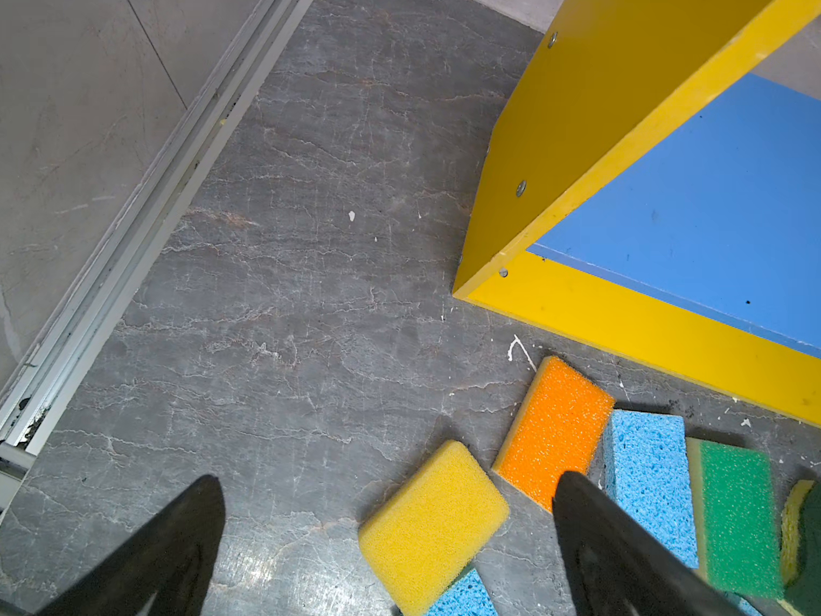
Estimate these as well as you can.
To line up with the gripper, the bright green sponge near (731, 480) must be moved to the left in this image.
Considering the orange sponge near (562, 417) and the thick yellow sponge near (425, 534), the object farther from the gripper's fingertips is the orange sponge.
